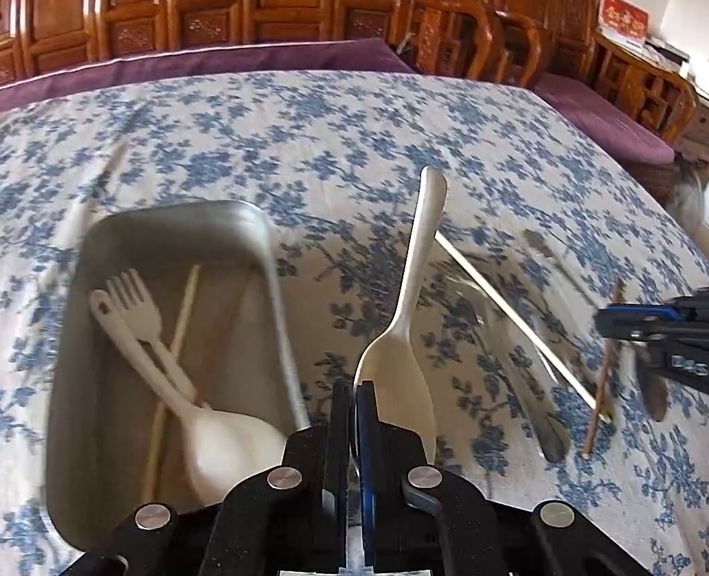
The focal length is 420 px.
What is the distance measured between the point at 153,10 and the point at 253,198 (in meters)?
1.022

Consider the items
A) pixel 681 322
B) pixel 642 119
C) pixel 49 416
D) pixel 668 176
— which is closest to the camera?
pixel 49 416

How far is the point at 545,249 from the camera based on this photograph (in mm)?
362

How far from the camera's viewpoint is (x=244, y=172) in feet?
1.256

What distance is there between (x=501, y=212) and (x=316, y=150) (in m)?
0.199

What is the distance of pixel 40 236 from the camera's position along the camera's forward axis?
29.5cm

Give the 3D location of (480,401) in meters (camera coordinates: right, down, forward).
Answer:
(0.078, 0.070, 0.247)

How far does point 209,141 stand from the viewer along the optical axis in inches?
16.46

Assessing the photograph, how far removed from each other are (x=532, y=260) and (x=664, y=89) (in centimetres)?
125.5

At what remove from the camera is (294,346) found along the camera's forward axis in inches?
10.23

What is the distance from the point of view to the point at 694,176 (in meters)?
1.291

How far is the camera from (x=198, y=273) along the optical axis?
0.928ft

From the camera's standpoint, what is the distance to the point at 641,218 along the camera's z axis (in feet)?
1.452

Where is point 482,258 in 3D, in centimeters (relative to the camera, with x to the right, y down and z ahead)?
(10.6, -2.5, 34.0)

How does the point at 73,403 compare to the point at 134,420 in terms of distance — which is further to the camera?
the point at 134,420

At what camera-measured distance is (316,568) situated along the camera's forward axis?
0.064 meters

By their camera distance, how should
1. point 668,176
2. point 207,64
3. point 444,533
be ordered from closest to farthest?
point 444,533 → point 207,64 → point 668,176

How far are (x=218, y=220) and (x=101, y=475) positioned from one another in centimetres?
17.6

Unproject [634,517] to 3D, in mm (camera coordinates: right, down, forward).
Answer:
(178, 145, 196)

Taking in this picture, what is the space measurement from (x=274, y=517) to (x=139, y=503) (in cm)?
15.9

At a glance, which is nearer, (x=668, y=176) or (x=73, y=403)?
(x=73, y=403)

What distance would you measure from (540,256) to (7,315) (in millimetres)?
444

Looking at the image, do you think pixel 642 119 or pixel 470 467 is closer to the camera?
pixel 470 467
